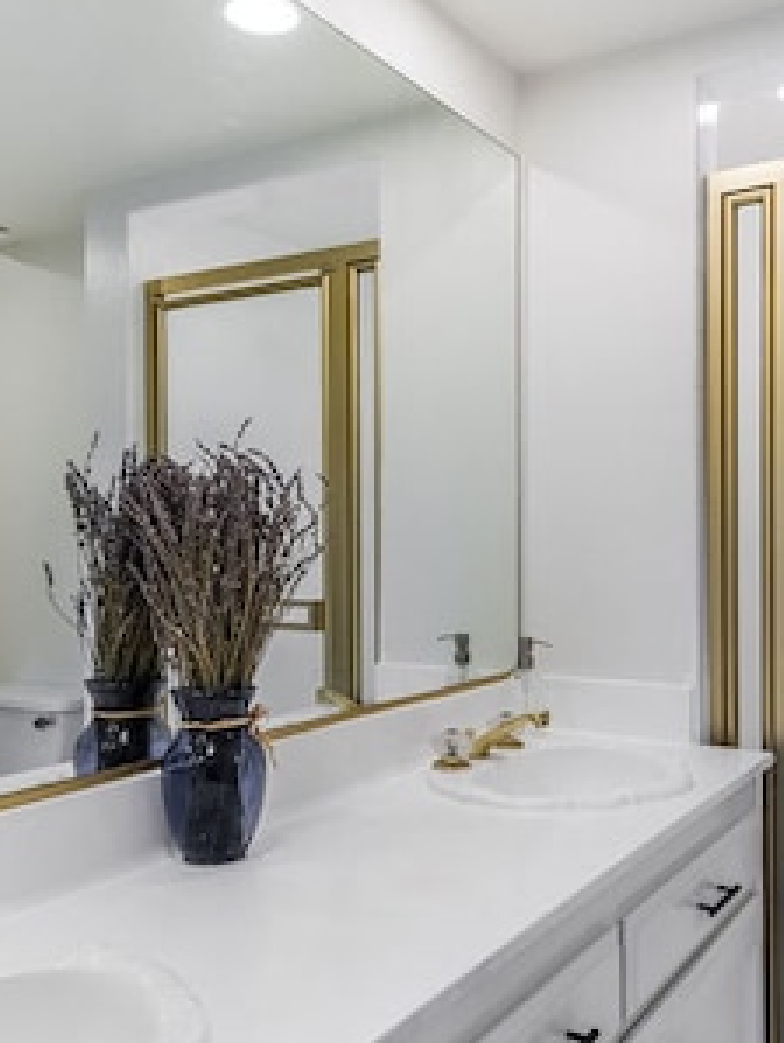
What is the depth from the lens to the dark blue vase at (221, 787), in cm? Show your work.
Edge pixels: (214, 690), (214, 865)
Actual size parallel to the image plane: about 22.4 cm
Size in the image = 865 - 690 = 175 px
Focal length: about 1000 px
Distance = focal length * actual size / size in the image = 1000 * 22.4 / 175 = 128.0 cm
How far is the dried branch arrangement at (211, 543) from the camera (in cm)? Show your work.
Edge pixels: (243, 426), (243, 690)
Actual size parallel to the image plane: about 33.7 cm
Size in the image = 690 - 426 = 264 px
Distance = focal length * actual size / size in the image = 1000 * 33.7 / 264 = 127.7 cm
